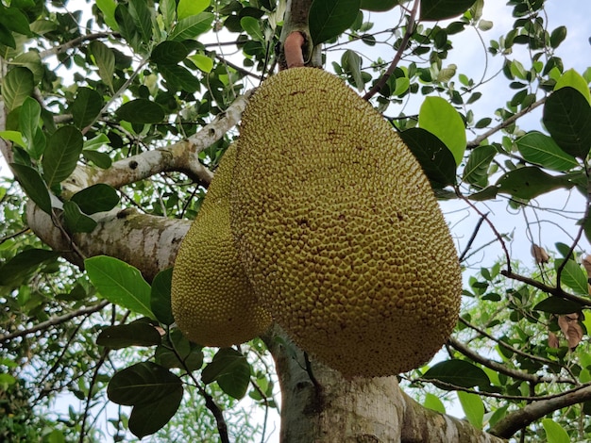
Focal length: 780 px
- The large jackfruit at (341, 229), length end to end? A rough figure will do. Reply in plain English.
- It's about 38 cm long.
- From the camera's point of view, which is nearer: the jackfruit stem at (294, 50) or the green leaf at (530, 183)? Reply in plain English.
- The green leaf is closer.
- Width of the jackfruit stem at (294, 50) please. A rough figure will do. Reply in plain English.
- It's about 3 cm across.
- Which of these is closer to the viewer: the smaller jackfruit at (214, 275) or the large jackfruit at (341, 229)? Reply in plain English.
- The large jackfruit is in front.
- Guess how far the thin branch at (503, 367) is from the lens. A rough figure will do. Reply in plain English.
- Approximately 154 cm.
